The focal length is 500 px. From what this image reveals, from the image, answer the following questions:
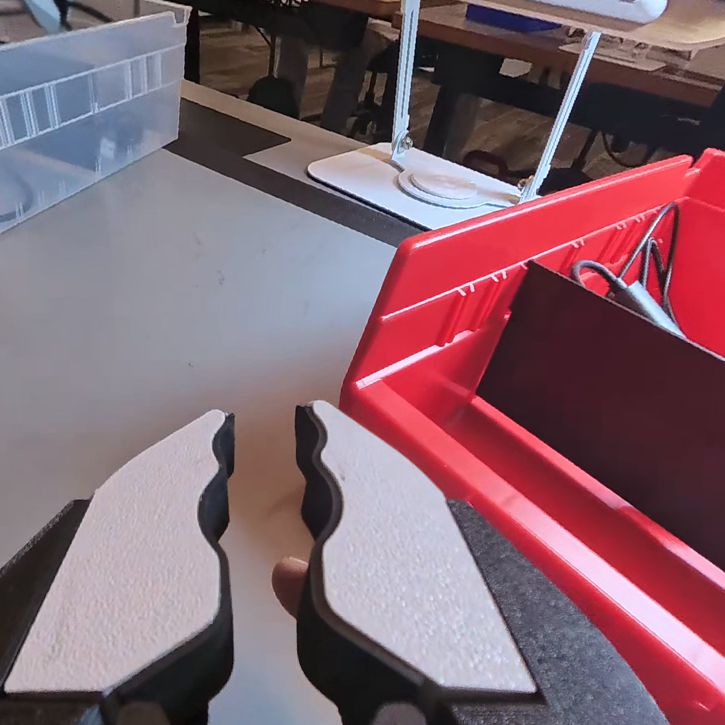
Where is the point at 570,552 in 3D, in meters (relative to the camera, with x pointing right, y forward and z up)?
(0.061, 0.156, -0.059)

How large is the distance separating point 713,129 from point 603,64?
1.180 feet

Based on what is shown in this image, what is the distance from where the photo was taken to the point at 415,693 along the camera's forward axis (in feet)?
0.194

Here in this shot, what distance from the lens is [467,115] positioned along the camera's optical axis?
2179mm

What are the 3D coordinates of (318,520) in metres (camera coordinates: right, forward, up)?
(-0.009, 0.100, -0.034)

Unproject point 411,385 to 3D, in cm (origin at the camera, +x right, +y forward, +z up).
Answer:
(1.9, 22.5, -1.3)

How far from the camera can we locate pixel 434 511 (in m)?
0.092

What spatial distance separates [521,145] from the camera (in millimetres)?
3506

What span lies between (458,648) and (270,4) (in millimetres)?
2135

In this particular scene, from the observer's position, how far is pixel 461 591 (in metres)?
0.075

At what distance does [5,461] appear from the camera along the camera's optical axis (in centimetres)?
18.7

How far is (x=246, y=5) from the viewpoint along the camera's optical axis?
1.862 meters

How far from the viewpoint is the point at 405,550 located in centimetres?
8.2

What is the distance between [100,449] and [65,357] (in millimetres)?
71

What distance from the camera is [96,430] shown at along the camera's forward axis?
0.695ft

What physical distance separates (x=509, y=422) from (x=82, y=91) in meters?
0.367

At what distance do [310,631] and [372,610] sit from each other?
1.1 cm
